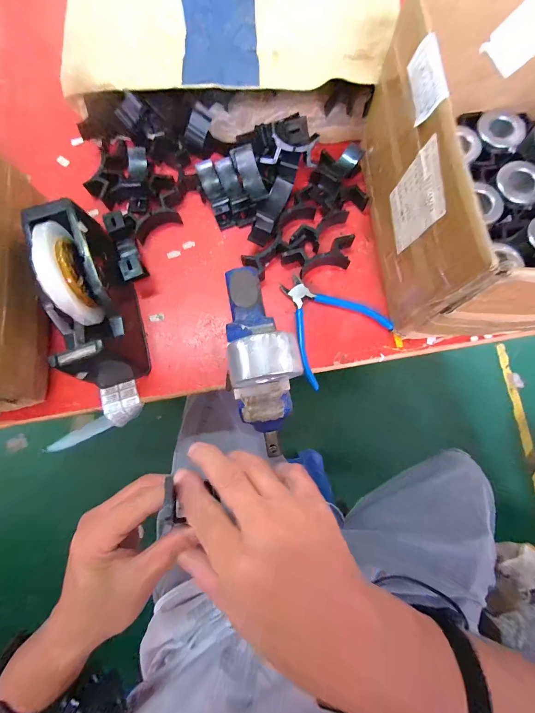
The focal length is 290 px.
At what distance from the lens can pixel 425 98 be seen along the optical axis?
0.817ft

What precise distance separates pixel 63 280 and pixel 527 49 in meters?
0.577

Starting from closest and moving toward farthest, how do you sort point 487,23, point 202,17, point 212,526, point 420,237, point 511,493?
1. point 212,526
2. point 420,237
3. point 487,23
4. point 202,17
5. point 511,493

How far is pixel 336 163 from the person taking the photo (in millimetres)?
403

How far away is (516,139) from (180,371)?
1.780 ft

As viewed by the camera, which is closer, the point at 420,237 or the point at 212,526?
the point at 212,526

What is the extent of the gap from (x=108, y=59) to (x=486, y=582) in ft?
2.912

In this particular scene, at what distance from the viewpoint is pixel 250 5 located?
0.358m

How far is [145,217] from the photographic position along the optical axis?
1.311 ft

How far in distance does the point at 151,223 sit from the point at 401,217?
1.099 feet

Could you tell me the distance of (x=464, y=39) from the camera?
0.319 metres

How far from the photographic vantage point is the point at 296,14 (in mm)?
361

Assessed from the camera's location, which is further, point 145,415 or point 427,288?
point 145,415

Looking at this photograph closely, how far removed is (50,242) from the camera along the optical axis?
29.1cm

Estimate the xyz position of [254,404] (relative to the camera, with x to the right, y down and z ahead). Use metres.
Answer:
(-0.012, 0.045, 0.273)

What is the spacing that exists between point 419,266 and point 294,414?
1.006 metres

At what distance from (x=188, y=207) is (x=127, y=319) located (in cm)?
19.1

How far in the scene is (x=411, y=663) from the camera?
160 millimetres

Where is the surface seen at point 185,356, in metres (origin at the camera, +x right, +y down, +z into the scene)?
(-0.108, 0.000, 0.381)

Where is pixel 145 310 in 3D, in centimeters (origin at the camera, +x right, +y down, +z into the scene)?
(-16.6, -6.3, 39.5)

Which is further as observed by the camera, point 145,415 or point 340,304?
point 145,415

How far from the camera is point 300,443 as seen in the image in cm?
122.9

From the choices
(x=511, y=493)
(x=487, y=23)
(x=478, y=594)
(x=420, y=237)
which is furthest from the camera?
(x=511, y=493)
